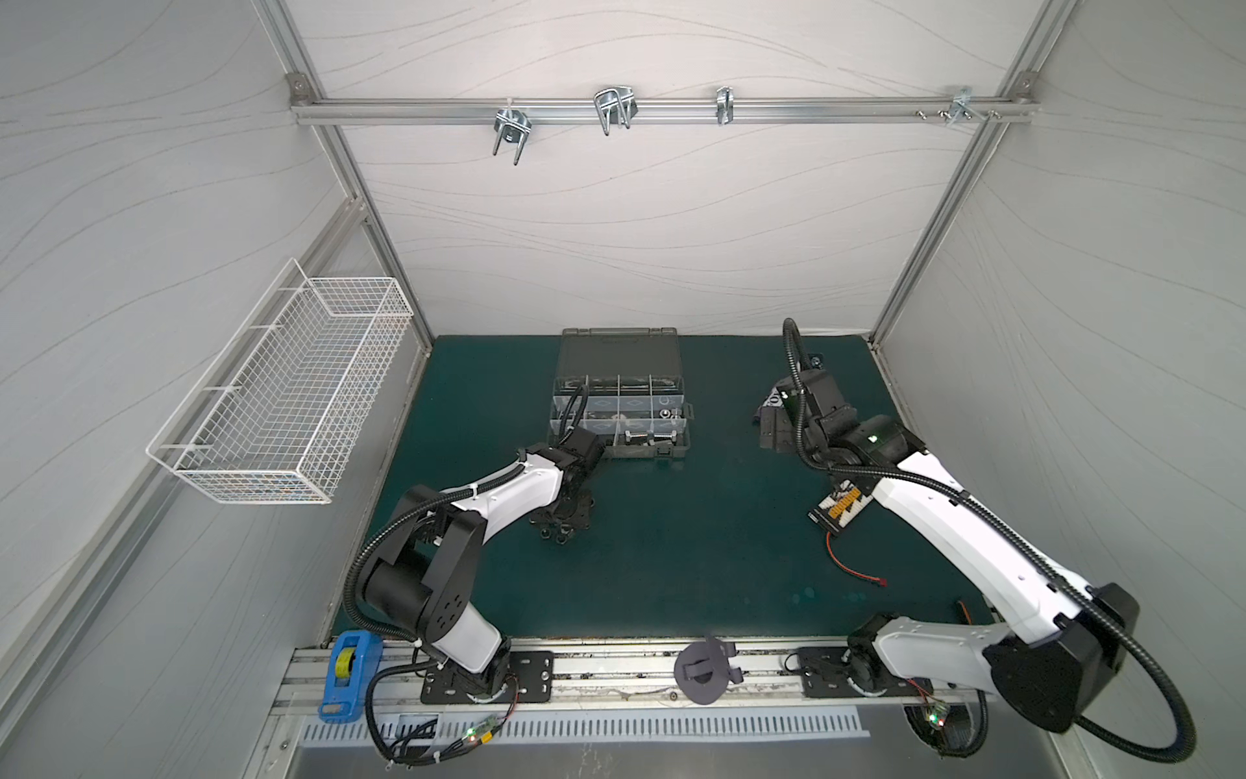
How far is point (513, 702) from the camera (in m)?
0.724
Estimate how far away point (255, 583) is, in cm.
69.8
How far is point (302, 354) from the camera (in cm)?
76.4
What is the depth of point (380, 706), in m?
0.724
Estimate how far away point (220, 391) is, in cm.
61.7
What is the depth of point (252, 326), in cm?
70.1
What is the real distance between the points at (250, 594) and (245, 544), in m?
0.077
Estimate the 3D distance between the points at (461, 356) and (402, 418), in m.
0.205
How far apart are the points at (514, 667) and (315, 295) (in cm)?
69.1
